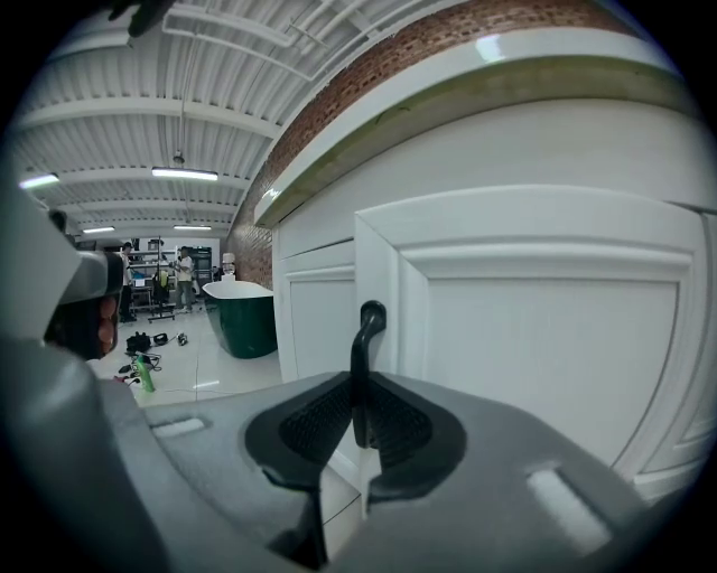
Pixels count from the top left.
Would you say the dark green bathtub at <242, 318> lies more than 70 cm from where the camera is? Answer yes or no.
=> Yes
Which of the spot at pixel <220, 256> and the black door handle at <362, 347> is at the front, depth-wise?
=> black door handle at <362, 347>
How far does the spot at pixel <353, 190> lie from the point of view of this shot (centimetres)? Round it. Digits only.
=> 20
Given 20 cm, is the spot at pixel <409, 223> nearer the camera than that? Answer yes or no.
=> Yes
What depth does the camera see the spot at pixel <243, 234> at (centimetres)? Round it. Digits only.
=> 273
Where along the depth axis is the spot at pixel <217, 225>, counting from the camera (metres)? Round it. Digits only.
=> 4.01
